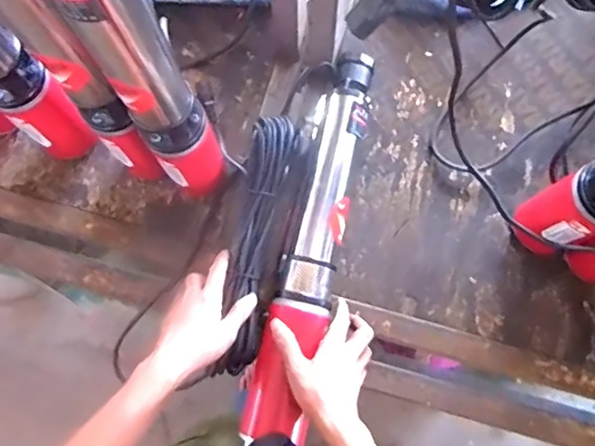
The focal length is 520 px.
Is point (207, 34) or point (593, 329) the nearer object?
point (593, 329)

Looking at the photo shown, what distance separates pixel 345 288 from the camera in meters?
0.72

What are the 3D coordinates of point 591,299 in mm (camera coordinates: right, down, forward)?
(395, 101, 716)

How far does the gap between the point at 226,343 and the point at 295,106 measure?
37.8cm

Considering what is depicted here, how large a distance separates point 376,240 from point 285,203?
0.14 m

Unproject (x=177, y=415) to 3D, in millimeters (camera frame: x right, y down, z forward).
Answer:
(-285, 457, 1292)

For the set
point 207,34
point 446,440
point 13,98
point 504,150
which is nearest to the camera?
point 13,98

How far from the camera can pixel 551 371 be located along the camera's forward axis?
70.0cm

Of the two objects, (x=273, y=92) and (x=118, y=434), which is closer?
(x=118, y=434)

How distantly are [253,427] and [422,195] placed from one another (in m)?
0.38

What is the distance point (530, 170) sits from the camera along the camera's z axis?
761 mm

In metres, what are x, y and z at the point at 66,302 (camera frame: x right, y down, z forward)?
(-0.676, 0.231, 1.558)

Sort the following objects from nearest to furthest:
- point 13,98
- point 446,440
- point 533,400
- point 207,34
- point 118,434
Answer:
point 118,434
point 13,98
point 533,400
point 207,34
point 446,440

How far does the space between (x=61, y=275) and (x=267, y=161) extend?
1.065 feet

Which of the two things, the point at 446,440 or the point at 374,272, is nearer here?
the point at 374,272

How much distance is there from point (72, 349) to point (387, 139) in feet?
4.02

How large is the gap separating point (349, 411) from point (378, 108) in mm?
433

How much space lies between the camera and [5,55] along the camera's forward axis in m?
0.54

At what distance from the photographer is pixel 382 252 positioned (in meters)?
0.74

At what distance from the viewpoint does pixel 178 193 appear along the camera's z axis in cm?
75.0

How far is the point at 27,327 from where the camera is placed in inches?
62.83

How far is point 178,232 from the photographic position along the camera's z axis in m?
0.75

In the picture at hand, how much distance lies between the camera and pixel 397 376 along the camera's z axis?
70.2 cm
